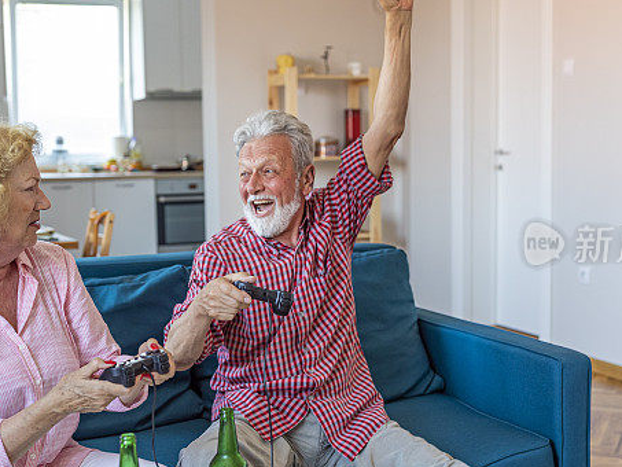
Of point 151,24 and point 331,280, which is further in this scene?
point 151,24

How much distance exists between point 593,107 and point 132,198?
3847 millimetres

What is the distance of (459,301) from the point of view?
6.00 metres

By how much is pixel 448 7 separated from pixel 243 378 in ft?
13.9

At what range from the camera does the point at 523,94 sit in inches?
218

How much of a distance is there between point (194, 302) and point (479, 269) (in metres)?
4.27

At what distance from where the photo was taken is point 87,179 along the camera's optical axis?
7.18 metres

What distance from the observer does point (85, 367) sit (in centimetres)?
158

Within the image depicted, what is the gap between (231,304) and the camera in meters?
1.85

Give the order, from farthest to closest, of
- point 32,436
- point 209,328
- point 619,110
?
point 619,110
point 209,328
point 32,436

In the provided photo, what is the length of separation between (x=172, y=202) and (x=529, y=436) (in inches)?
217

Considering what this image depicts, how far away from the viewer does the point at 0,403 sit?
174 cm

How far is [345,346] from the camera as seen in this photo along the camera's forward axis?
2.22 m

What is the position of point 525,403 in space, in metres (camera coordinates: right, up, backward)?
(0.51, -0.41, -2.27)

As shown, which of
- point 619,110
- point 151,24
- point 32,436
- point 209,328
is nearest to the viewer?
point 32,436

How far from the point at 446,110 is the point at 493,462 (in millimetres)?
4070

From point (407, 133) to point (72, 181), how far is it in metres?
2.60

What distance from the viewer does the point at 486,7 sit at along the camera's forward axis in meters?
5.75

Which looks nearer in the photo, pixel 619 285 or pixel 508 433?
pixel 508 433

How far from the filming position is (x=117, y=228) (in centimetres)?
729

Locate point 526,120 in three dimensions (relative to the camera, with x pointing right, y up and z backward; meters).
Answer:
(1.26, 0.66, -5.53)

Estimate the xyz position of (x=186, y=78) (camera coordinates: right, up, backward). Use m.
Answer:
(-1.04, 1.28, -7.75)

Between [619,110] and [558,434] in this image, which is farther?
[619,110]
